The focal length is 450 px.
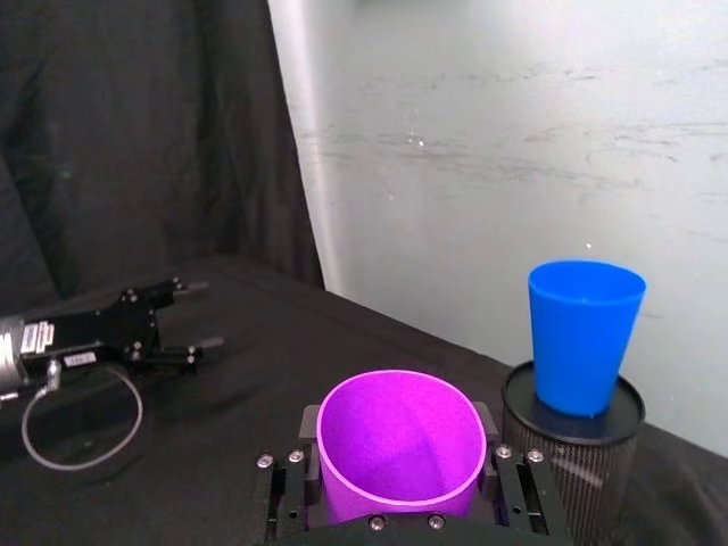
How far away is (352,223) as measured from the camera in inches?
41.73

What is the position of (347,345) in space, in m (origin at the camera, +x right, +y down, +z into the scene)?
(-0.019, 0.087, 0.548)

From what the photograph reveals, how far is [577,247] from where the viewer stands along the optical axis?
68.2 cm

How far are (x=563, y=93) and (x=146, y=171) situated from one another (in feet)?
2.339

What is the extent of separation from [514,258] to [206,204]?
0.611 m

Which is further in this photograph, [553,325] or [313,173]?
[313,173]

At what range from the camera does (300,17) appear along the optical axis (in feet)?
3.109

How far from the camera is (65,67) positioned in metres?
0.721

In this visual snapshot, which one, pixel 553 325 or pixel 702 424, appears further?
pixel 702 424

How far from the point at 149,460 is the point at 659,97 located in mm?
691

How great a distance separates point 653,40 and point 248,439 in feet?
2.093

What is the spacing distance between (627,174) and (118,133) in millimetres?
816

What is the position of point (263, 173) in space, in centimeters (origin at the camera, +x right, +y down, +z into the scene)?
(-22.2, -22.3, 99.3)

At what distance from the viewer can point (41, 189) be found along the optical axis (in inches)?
29.23

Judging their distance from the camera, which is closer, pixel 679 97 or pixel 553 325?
pixel 553 325

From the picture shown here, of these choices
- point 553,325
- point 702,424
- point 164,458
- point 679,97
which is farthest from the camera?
point 702,424

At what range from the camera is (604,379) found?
256 millimetres

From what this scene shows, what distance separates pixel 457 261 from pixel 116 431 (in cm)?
63.0

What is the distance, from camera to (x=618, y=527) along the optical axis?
11.50 inches

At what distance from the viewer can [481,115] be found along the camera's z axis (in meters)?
0.726

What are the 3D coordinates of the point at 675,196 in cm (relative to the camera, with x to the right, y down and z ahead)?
(39.9, -9.9, 56.8)

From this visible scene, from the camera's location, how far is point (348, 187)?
1027mm

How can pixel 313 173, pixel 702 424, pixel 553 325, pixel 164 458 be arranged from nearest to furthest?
1. pixel 553 325
2. pixel 164 458
3. pixel 702 424
4. pixel 313 173
